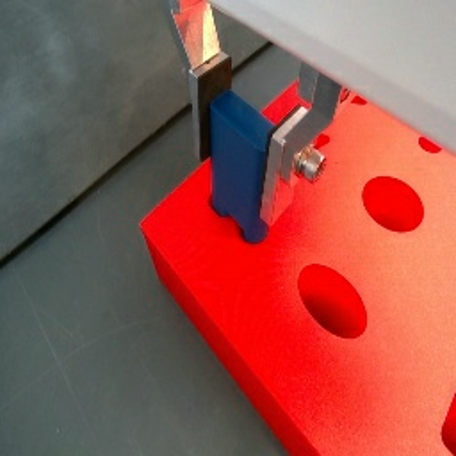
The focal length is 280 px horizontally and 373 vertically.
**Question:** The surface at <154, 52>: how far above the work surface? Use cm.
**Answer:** 5.0

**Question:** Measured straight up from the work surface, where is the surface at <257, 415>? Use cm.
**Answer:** 0.0

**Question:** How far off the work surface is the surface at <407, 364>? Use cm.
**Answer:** 5.0

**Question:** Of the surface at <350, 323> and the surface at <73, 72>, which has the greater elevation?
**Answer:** surface at <73, 72>

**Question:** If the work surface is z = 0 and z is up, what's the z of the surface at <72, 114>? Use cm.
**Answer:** 4.7

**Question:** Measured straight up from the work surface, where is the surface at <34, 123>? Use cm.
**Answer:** 5.4

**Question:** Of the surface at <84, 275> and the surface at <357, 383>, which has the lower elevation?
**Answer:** surface at <84, 275>

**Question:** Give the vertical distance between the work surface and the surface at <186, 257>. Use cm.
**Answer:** 5.0

